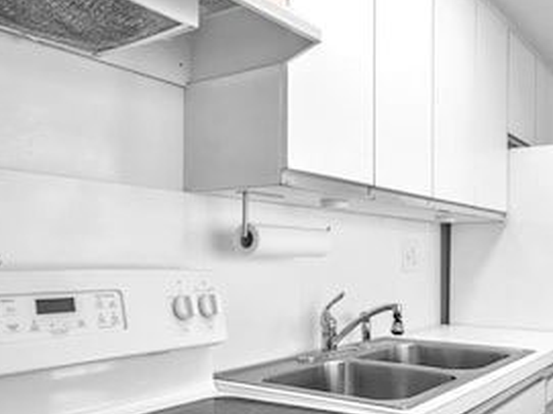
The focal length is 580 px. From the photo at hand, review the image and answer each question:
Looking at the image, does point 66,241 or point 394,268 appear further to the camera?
point 394,268

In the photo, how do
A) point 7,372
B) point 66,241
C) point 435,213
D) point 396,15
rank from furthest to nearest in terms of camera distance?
point 435,213 → point 396,15 → point 66,241 → point 7,372

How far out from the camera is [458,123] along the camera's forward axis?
6.65 ft

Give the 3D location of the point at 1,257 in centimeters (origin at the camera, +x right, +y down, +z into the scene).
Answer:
(-47, 10, 114)

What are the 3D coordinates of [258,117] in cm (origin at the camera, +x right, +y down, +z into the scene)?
(-3, -20, 137)

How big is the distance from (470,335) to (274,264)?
98cm

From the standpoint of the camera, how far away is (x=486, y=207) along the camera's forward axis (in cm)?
223

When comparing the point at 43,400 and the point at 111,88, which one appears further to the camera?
the point at 111,88

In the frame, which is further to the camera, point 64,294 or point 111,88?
point 111,88

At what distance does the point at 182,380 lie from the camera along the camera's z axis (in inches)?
50.8

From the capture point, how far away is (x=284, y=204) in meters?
1.76

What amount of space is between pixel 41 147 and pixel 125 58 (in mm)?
281

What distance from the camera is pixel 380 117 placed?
1618mm

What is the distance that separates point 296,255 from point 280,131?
0.44m

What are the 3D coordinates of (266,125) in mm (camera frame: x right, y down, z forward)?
(-11, -179, 1353)

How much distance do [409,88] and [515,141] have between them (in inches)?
43.4

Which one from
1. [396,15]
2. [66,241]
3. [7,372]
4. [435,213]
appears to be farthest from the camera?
[435,213]

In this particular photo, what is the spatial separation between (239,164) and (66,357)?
1.80 ft

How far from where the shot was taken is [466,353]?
1.86m

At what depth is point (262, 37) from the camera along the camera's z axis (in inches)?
51.3

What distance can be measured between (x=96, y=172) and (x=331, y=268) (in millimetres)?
838

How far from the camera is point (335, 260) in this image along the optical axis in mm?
1935

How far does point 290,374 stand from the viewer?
1510mm
